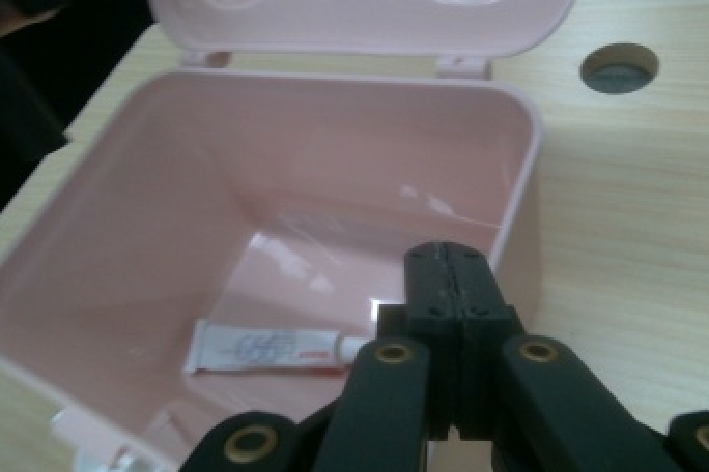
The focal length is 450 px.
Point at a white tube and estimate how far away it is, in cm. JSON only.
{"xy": [272, 348], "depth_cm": 28.2}
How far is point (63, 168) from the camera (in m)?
0.468
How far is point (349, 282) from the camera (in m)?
0.288
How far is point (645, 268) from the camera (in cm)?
24.5
